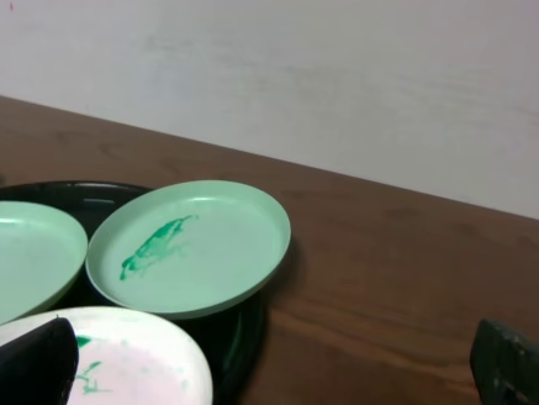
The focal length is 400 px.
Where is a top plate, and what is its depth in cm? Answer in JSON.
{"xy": [188, 250], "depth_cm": 37.5}
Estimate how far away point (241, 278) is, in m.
0.339
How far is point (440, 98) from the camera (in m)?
0.527
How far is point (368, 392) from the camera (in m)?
0.286
